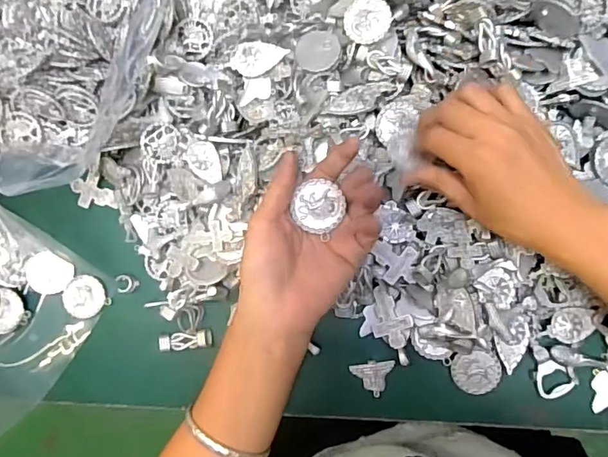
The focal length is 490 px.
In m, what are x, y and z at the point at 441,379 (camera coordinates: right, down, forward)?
(0.110, 0.120, 0.392)

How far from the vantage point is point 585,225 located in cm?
30.5

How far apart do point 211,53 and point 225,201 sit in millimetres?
124

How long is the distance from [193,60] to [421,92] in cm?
19.0

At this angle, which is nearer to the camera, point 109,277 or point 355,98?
point 355,98

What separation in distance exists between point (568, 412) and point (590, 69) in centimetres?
26.2

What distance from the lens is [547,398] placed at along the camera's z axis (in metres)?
0.38

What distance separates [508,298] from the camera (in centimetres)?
37.6

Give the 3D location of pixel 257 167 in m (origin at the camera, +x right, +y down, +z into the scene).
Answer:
(-0.037, -0.048, 0.390)

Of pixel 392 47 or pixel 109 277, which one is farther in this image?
pixel 109 277

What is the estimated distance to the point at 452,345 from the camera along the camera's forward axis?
0.39 meters

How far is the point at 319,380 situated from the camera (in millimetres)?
404

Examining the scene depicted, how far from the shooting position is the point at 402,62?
39.6 centimetres

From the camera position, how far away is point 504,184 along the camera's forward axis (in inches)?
11.98

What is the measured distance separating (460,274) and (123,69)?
316mm

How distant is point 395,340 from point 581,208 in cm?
16.6

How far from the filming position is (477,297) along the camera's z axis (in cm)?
38.0

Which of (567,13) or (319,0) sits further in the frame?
(319,0)

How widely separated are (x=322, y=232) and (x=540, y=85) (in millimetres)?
222

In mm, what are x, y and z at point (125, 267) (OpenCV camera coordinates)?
(-159, 35, 436)

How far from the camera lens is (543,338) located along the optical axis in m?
0.38
